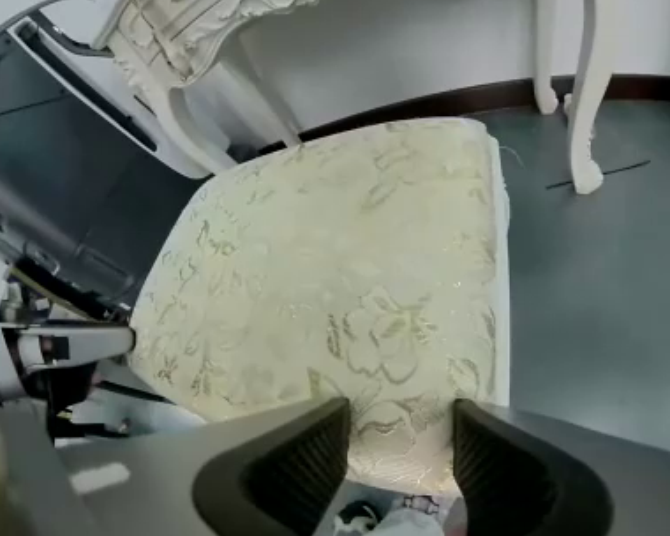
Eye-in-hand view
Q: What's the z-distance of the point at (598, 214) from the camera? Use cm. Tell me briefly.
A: Looking through the camera, the point at (598, 214) is about 41.9 cm away.
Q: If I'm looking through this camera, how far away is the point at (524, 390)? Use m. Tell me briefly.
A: The depth of the point at (524, 390) is 0.376 m.
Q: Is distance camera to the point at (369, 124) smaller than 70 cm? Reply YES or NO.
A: NO
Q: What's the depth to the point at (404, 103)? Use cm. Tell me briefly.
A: Measured from the camera, the point at (404, 103) is 84.0 cm away.
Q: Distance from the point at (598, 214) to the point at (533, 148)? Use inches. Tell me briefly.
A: The real-world distance between the point at (533, 148) and the point at (598, 214) is approximately 11.1 in.
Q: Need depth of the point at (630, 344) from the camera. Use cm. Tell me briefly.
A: The point at (630, 344) is at a depth of 28.9 cm.
